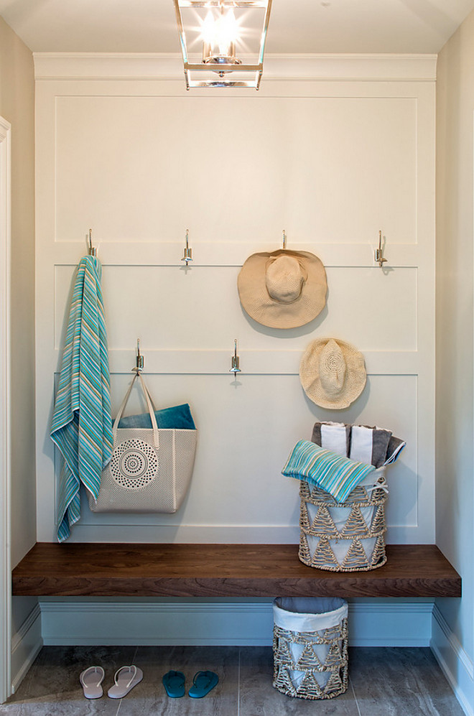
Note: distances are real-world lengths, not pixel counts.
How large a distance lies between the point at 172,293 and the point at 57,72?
41.0 inches

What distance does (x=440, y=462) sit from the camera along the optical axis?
247 cm

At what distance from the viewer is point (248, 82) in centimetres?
162

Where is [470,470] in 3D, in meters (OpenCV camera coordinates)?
(0.85, 0.41, 2.15)

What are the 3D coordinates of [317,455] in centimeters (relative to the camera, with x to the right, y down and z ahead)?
(30, 37, 224)

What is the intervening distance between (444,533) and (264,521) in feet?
2.45

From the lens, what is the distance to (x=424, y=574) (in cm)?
223

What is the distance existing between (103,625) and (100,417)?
932 millimetres

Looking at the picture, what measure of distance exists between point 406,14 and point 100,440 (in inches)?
77.9

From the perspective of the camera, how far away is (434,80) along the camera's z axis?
97.8 inches

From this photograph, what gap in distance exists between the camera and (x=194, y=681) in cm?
228

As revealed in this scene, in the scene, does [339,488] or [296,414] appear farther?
[296,414]

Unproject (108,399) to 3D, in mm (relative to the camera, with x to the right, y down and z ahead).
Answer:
(-534, 173, 2445)

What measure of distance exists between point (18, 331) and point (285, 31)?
1.55m

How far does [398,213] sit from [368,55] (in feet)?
2.17

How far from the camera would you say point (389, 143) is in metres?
2.51

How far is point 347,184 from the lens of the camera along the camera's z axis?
252 centimetres

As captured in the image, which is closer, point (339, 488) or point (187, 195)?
point (339, 488)

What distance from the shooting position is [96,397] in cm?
240

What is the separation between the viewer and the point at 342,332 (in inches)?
100
